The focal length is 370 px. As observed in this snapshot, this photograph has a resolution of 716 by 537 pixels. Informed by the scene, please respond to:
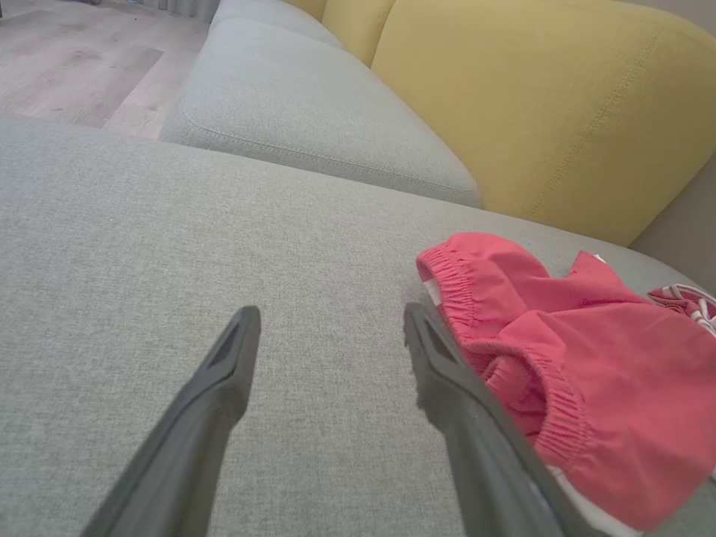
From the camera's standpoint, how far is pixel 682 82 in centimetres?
55.7

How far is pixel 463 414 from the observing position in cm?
7.2

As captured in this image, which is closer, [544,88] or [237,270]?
[237,270]

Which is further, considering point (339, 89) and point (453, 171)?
point (339, 89)

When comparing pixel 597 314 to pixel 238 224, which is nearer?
pixel 597 314

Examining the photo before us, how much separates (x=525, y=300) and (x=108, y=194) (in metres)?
0.291

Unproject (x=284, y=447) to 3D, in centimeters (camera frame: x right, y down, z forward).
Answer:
(-3.2, 7.9, 15.5)

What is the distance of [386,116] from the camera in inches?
28.95

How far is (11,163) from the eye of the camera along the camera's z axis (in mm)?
243

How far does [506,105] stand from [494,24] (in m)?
0.224

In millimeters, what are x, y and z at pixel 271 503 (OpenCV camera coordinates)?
(-34, 94, 138)

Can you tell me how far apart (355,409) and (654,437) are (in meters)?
0.150

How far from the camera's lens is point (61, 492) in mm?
115

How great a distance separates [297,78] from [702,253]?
83.0 centimetres

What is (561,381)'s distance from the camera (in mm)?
168

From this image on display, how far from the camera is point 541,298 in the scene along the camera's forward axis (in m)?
0.239

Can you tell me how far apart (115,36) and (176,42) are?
371mm

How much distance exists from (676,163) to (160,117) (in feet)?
4.638

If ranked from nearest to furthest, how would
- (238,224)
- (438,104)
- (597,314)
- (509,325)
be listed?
(509,325) → (597,314) → (238,224) → (438,104)

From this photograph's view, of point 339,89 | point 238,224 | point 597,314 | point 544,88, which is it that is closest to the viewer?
point 597,314

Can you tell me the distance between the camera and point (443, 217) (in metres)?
0.408

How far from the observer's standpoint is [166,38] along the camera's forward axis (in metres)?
2.173

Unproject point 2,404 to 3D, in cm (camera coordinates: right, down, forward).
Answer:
(-14.0, 5.4, 12.7)
